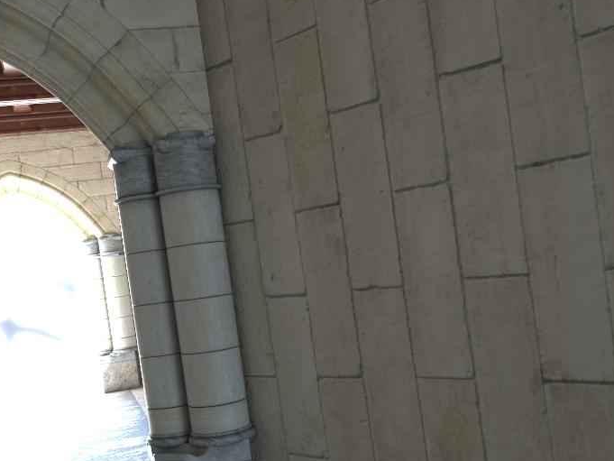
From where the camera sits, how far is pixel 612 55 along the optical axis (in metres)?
2.34

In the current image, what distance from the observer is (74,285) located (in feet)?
34.8

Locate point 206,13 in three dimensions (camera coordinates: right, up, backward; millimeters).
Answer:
(-441, 937, -3566)

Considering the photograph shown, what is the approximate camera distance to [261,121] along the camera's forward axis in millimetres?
3363

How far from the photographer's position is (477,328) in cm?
269

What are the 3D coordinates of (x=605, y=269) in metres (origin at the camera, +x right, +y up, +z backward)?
(0.88, -0.12, -2.38)

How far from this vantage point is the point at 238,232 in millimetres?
3512

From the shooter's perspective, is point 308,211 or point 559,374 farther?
point 308,211

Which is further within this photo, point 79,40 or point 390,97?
point 79,40

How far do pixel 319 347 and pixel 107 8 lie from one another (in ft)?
5.43

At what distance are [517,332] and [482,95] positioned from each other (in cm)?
77

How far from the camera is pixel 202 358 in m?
3.37

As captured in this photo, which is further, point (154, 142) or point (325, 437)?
point (154, 142)

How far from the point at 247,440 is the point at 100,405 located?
494 cm

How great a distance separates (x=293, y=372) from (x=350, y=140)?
1.00 meters

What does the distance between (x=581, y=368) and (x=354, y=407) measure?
967mm

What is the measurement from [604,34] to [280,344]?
1.74 meters

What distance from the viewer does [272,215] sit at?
335 centimetres

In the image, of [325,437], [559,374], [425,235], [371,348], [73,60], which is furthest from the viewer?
[73,60]

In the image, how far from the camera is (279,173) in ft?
10.9

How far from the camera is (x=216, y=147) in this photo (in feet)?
11.7

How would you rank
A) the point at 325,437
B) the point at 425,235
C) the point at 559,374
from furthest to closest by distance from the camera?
1. the point at 325,437
2. the point at 425,235
3. the point at 559,374

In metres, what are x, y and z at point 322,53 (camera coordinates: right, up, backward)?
(0.06, 0.67, -3.11)
